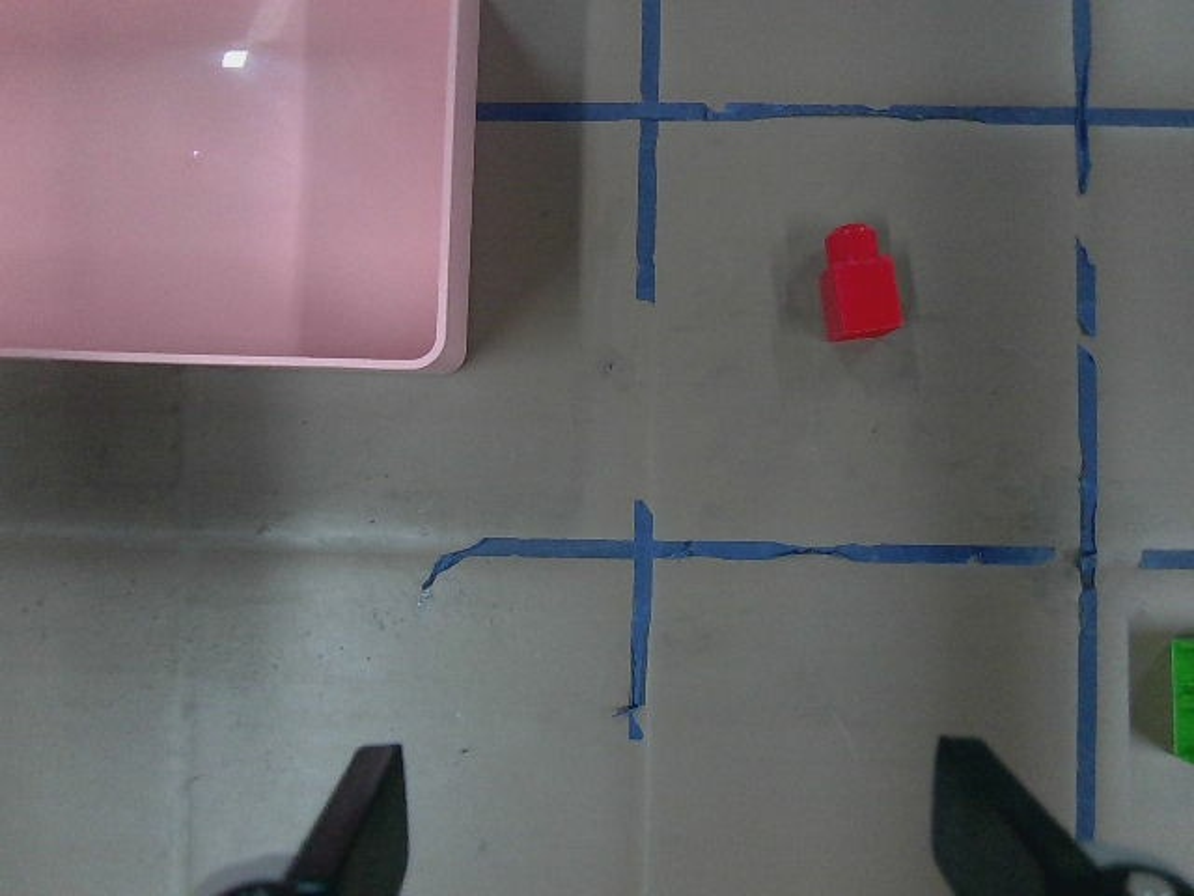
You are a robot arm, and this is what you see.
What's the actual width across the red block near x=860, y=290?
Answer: 35mm
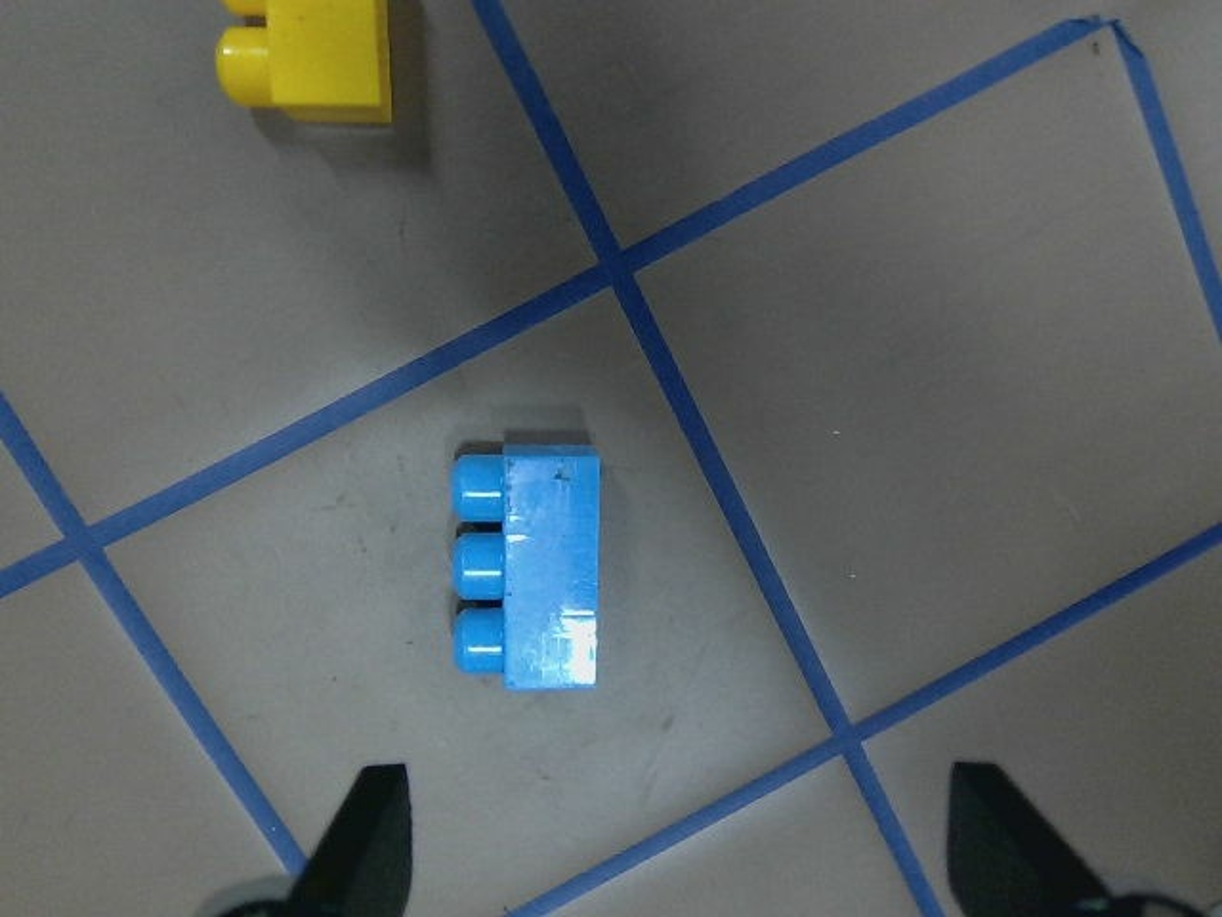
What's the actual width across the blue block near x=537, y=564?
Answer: 56mm
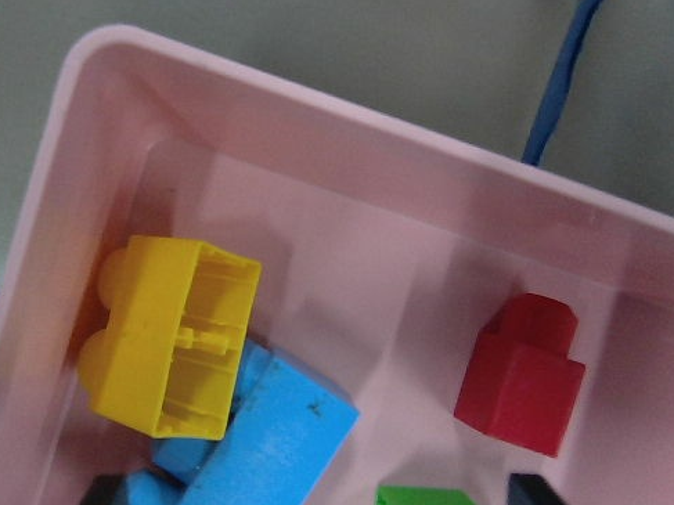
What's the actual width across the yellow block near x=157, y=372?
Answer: 48mm
